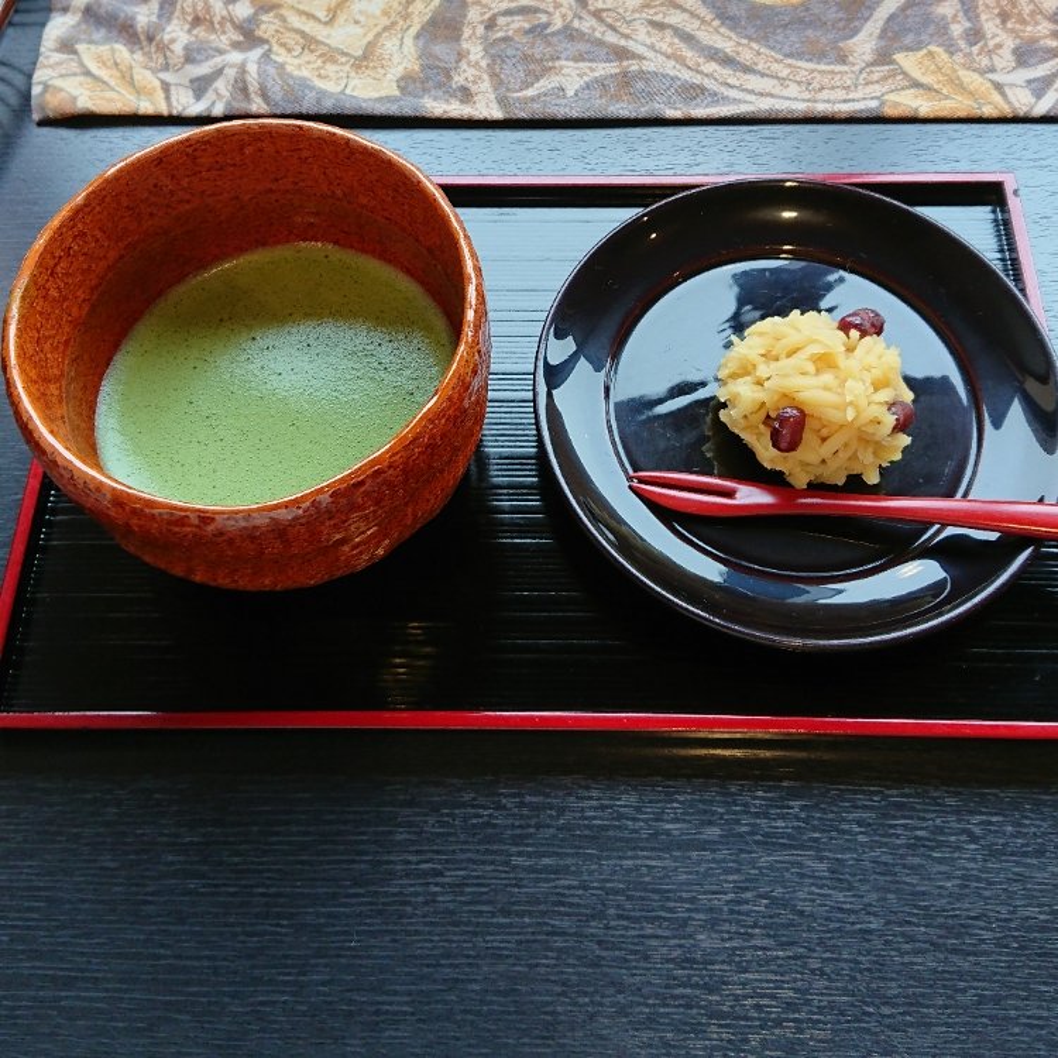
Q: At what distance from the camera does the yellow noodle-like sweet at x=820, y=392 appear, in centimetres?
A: 35.5
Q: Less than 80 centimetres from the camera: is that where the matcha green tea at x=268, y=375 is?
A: Yes
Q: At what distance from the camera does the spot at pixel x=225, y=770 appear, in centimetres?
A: 34.5
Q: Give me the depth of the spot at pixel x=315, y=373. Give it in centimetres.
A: 36.5
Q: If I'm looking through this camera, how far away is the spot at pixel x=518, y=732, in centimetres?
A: 34.7
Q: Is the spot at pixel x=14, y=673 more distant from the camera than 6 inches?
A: Yes
